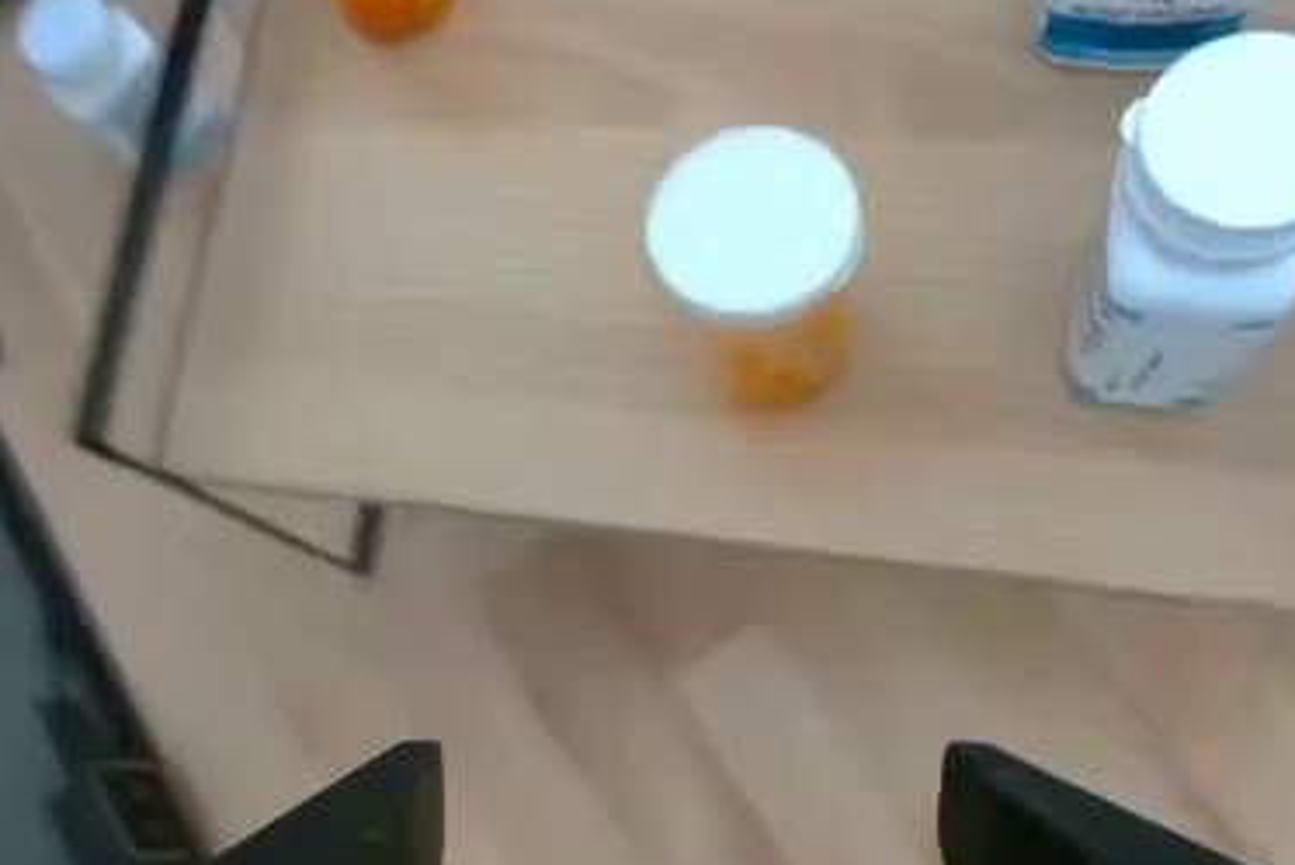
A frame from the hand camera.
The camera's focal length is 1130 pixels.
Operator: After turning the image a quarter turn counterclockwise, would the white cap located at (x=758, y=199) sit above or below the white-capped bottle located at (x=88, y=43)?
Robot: Above.
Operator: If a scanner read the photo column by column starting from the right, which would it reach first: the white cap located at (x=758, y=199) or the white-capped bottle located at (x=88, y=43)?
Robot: The white cap.
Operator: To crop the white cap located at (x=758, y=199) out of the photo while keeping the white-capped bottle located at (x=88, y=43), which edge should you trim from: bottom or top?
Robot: Bottom.
